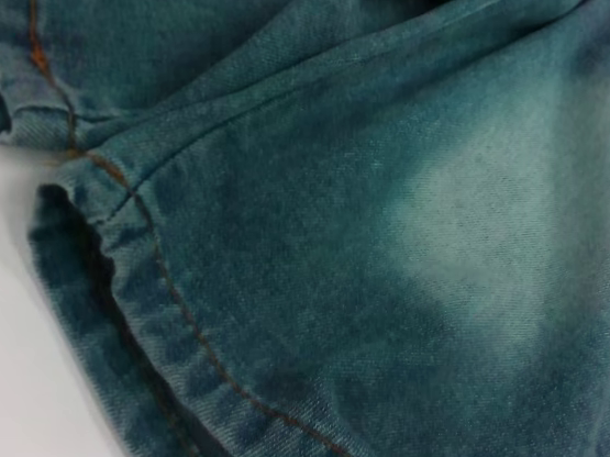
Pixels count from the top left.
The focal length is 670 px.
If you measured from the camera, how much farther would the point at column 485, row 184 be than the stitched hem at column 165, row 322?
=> Roughly 7.1 centimetres.
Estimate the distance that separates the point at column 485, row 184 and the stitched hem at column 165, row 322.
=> Roughly 13.2 centimetres in a straight line.
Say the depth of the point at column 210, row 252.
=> 19.0 centimetres, roughly.
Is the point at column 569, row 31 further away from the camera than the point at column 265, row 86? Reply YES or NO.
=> YES
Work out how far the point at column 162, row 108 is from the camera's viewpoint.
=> That's 19.4 centimetres.
